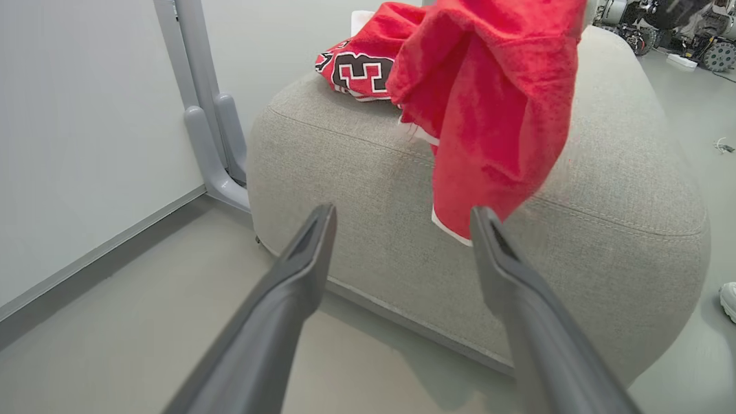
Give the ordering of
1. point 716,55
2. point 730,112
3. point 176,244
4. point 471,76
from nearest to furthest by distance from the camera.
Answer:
point 471,76, point 176,244, point 730,112, point 716,55

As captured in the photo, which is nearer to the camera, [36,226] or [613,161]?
[613,161]

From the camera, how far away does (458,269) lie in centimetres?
35.7

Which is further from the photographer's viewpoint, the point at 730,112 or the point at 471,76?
the point at 730,112

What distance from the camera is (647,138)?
351 mm

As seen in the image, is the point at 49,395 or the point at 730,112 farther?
the point at 730,112

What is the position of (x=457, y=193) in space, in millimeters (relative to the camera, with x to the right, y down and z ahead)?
(65, -10, 235)

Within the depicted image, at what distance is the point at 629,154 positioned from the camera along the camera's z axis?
323mm

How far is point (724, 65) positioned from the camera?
76.76 inches

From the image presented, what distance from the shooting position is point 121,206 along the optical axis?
0.59m

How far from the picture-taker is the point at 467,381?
0.48 m

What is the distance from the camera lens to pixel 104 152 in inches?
21.36

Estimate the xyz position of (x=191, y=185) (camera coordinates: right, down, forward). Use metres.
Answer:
(-0.359, -0.046, 0.703)

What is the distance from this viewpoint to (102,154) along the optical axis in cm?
54.2

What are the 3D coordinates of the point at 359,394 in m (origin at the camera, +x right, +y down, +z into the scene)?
(-0.011, 0.274, 0.471)

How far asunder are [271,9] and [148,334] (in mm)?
669

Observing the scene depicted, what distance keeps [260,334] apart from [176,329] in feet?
1.92

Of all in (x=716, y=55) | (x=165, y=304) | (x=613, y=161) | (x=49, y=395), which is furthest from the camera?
(x=716, y=55)

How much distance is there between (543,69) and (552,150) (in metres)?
0.04

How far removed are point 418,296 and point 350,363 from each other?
0.606 ft

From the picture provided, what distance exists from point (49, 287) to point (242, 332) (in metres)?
0.68

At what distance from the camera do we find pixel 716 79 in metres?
2.01

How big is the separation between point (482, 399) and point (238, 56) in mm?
772
